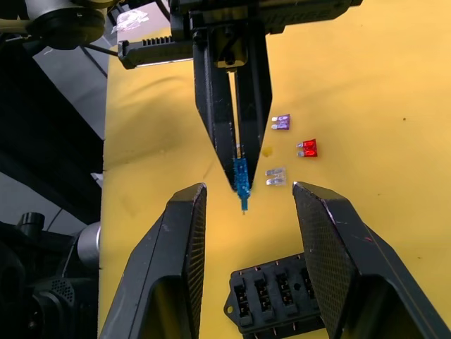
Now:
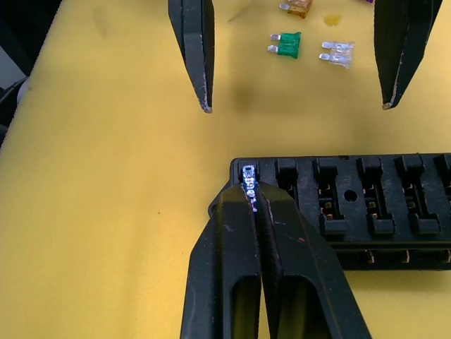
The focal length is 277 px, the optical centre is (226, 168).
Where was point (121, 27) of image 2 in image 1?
[141, 206]
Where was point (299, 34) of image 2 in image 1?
hidden
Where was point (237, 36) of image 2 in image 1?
[212, 187]
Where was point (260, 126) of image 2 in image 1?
[243, 246]
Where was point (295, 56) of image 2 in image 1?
[251, 189]
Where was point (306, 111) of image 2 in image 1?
[268, 225]
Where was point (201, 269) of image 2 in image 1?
on the gripper
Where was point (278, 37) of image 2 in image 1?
hidden
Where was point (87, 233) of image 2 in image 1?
out of view
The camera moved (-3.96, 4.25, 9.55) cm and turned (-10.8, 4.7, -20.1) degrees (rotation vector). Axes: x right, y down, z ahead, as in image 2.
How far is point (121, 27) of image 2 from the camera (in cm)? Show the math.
Same point in image 1: (141, 206)
Lens distortion: small
With the camera's turn undone = (141, 206) rotated by (10.8, -4.7, 20.1) degrees = (117, 118)
Disparity in y = 118 - 27 = 91 px
Pixels from centre = 118 - 168 = -50 px
Depth = (focal length * move down - pixels from centre * move ahead) / disparity = (277 * 4.25 - (-50) * 9.55) / 91 = (1177.25 - (-477.5)) / 91 = 1654.75 / 91 = 18.2 cm
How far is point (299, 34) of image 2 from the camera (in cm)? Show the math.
Same point in image 1: hidden, so can't triangulate
Depth: about 17.1 cm
